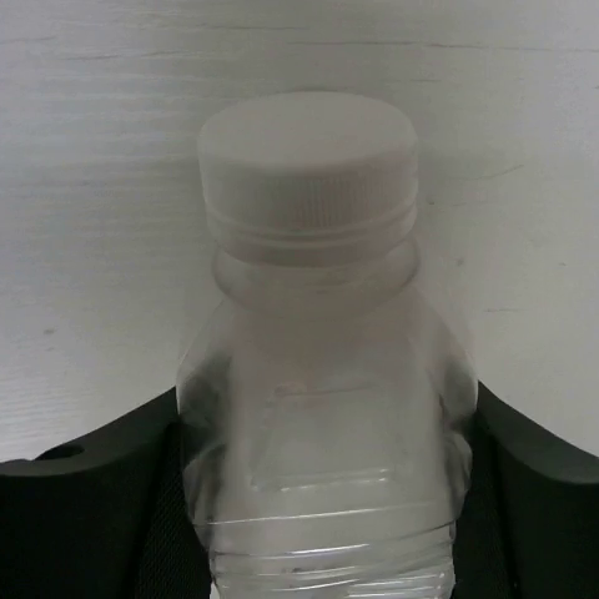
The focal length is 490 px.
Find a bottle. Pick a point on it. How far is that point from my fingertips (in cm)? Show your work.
Where the fingertips would meet: at (344, 361), depth ≈ 14.9 cm
Bottle: at (321, 192), depth ≈ 13.7 cm
Ahead = object depth - fingertip depth = 13.7 - 14.9 = -1.2 cm
Right of the fingertips ≈ -0.6 cm
Down from the fingertips ≈ -4.8 cm
Distance = sqrt(ahead^2 + right^2 + down^2) = sqrt((-1.2)^2 + (-0.6)^2 + (-4.8)^2) = 5.0 cm
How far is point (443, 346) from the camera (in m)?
0.20
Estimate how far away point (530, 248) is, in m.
0.18
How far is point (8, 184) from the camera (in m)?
0.13
